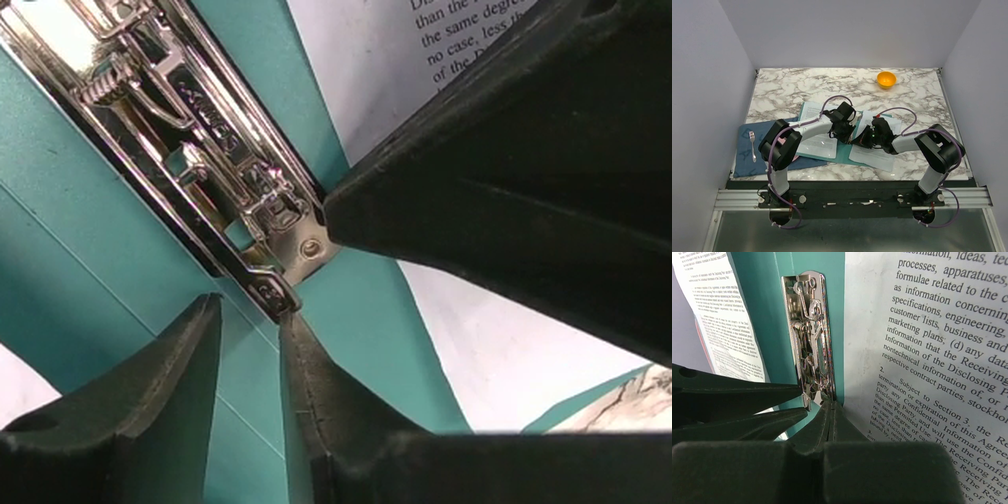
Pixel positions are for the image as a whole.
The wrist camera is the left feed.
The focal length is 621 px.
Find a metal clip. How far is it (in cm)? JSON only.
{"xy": [153, 99], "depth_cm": 13.2}
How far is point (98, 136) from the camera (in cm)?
13.3
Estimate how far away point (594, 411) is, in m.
0.20
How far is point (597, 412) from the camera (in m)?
0.20
